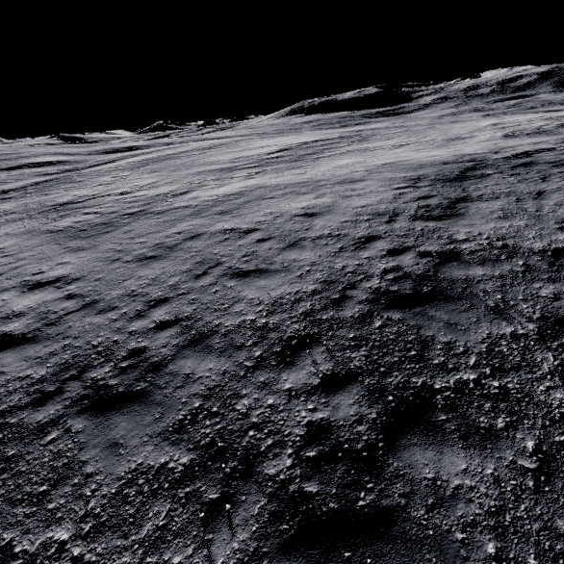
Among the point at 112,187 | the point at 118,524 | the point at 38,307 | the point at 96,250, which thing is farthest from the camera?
the point at 112,187

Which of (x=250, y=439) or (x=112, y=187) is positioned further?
(x=112, y=187)

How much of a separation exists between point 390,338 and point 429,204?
647 cm

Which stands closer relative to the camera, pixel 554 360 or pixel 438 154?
pixel 554 360

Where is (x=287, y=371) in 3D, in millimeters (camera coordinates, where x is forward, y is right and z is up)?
(5327, 95, -1533)

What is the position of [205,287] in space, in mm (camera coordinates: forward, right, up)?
(8077, -1985, -132)

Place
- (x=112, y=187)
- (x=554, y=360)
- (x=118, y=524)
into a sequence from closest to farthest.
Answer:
(x=118, y=524) < (x=554, y=360) < (x=112, y=187)

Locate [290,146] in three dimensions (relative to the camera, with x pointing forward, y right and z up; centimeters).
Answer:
(3102, 85, 1369)

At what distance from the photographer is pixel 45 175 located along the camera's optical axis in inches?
1947

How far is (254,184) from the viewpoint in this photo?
16.9 metres

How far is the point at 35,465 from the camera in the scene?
4761 millimetres

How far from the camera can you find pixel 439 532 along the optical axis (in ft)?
10.7

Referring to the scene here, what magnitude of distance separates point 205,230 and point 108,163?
49.8 m

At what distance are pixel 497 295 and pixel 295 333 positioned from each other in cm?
394

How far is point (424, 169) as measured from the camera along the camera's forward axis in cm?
1386

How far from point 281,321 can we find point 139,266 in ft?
19.7

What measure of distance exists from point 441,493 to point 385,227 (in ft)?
22.7

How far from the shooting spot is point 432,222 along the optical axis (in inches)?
344

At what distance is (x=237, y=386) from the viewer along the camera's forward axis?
5267mm

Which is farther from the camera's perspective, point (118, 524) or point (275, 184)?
point (275, 184)

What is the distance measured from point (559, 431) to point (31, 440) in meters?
7.70

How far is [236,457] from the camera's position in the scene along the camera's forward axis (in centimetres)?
429

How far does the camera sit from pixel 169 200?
17139 mm
